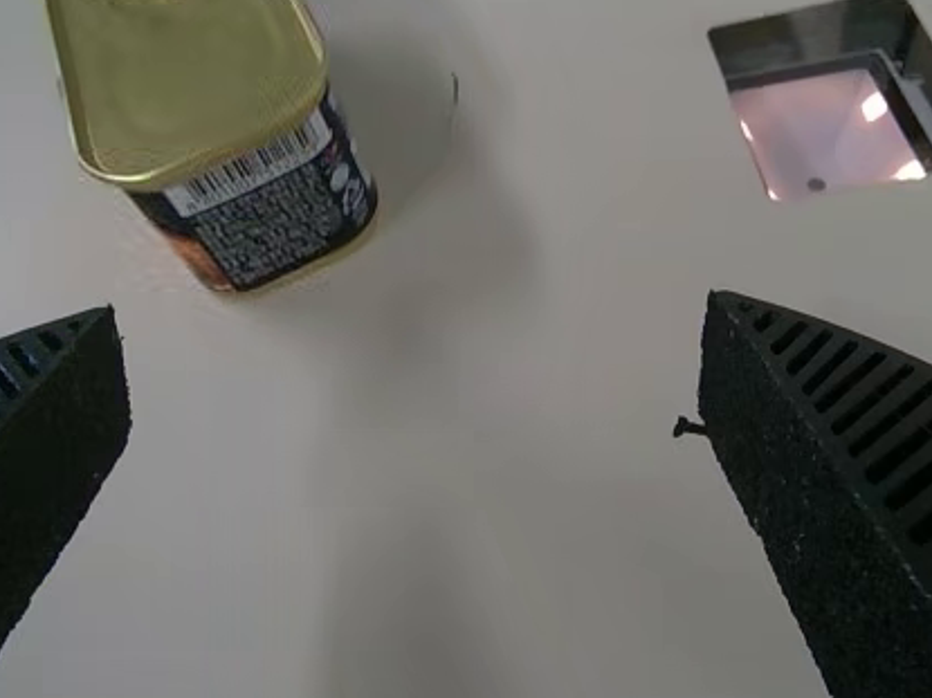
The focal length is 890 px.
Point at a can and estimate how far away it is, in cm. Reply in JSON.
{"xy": [200, 104], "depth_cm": 18.4}
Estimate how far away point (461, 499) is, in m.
0.172
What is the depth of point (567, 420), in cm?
17.4
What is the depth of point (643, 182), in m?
0.199
